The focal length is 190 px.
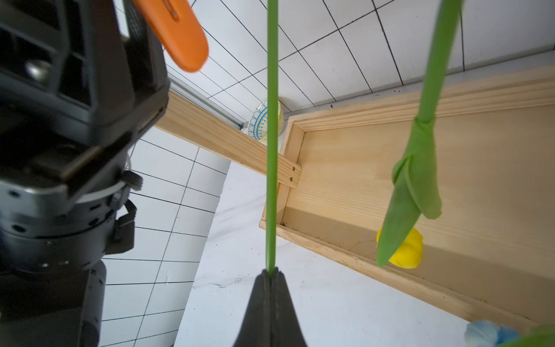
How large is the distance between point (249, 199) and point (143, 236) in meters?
0.33

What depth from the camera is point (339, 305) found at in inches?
11.71

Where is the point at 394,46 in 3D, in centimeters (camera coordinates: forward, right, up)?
(29.0, 18.8, 17.8)

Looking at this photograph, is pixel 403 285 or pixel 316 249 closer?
pixel 403 285

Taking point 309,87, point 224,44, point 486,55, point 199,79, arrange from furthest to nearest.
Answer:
point 199,79, point 309,87, point 224,44, point 486,55

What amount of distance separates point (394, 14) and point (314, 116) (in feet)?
0.57

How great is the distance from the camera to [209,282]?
549mm

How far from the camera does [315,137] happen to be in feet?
1.39

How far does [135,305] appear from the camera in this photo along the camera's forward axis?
1.815 feet

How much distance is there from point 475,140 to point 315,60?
260 mm

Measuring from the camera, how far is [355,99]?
1.340ft

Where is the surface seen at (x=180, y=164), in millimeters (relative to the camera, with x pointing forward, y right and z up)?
(621, -284, 27)

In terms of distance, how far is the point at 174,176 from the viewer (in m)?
0.61

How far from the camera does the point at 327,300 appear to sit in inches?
12.25

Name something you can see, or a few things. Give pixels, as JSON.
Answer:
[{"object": "yellow tulip", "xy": [404, 249]}]

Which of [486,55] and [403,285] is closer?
[403,285]

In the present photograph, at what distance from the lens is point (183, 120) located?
0.26 m

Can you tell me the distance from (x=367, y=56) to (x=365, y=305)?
0.36 m
